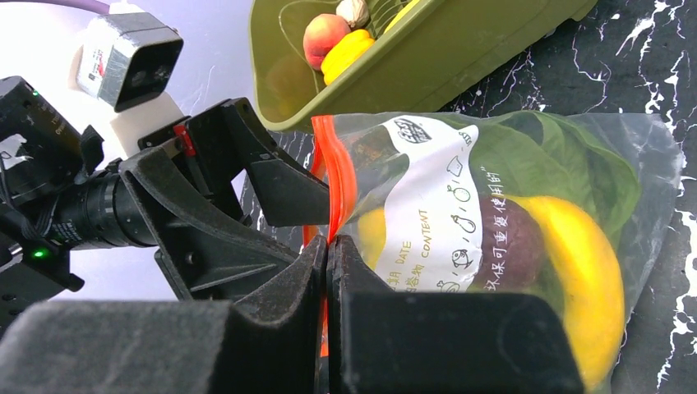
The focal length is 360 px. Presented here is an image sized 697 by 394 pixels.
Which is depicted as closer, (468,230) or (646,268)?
(468,230)

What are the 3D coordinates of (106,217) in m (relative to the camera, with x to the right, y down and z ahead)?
(-0.153, 0.010, 0.223)

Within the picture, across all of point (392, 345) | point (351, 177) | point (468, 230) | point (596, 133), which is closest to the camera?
point (392, 345)

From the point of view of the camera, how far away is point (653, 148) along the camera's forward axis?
0.288 m

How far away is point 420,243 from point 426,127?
0.066 metres

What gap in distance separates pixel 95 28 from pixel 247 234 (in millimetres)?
122

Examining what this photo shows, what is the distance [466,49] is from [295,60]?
0.882 ft

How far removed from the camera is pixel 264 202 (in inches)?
10.78

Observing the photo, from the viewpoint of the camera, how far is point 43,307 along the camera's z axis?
34 millimetres

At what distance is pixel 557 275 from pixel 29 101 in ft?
1.053

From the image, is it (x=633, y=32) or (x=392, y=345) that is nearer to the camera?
(x=392, y=345)

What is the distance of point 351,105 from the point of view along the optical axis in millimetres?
366

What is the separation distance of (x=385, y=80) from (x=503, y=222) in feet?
0.673

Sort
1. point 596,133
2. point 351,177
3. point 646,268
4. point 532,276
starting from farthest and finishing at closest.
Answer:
point 596,133 > point 646,268 > point 532,276 > point 351,177

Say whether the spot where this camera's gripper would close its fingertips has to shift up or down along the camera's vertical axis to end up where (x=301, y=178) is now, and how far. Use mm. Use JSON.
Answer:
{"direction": "up", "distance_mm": 33}

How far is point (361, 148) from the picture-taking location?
0.169 m

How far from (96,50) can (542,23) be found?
36.6 centimetres

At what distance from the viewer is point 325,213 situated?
0.264 metres

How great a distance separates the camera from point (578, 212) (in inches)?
9.06

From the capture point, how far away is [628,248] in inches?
11.07

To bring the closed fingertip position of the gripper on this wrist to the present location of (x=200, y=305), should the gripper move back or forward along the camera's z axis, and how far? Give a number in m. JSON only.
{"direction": "back", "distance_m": 0.114}

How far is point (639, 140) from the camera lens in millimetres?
295

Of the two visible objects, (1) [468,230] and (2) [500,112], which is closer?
(1) [468,230]

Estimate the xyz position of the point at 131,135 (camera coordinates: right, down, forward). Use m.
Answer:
(-0.119, -0.036, 0.194)

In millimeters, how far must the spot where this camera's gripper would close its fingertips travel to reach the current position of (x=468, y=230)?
74

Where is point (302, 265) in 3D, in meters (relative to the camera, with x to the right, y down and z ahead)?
(-0.014, 0.020, 0.109)

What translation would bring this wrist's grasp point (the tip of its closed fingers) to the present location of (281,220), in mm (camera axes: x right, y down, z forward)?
(-44, -2, 128)
